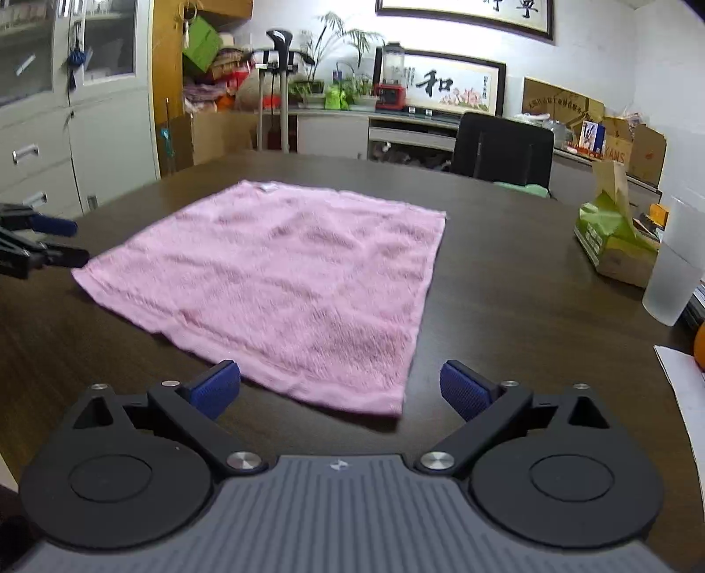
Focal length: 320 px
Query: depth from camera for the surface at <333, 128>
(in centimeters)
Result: 164.3 cm
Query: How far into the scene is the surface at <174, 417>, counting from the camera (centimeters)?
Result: 7.0 cm
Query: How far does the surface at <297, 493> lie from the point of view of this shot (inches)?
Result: 2.0 in
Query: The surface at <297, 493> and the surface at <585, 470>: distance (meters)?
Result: 0.057 m
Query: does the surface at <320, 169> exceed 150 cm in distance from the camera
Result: no
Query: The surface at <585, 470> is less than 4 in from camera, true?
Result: yes
